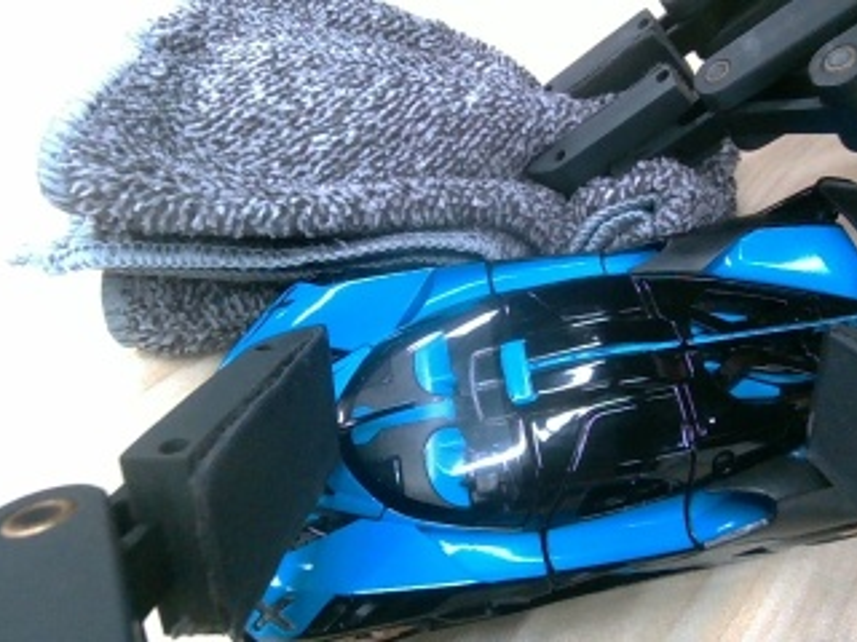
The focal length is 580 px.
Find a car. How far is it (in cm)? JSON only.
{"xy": [574, 391], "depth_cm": 9.4}
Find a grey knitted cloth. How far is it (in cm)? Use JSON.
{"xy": [306, 143], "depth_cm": 11.4}
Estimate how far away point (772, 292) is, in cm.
11.4
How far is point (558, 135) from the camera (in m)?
0.13
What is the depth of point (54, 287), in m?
0.14
